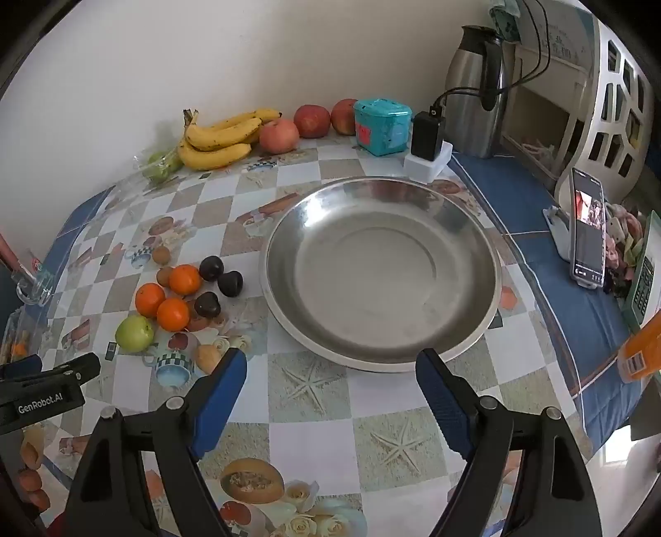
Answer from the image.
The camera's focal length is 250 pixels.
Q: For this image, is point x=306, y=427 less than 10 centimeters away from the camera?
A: No.
